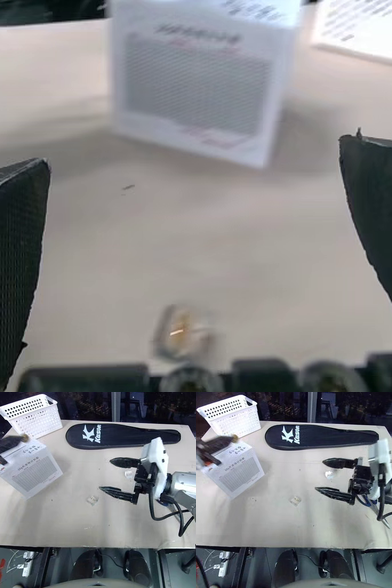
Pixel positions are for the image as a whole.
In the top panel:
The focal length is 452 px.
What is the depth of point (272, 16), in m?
0.360
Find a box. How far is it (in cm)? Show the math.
Pixel: (203, 62)
Edge pixels: (110, 37), (286, 77)
Apparent span = √((286 − 110)² + (77 − 37)²) = 180 px
Actual span ≈ 16.3 cm
Distance = focal length × actual span ÷ apparent span = 452 × 16.3 ÷ 180 = 40.9 cm
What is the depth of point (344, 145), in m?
0.102
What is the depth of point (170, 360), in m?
0.270
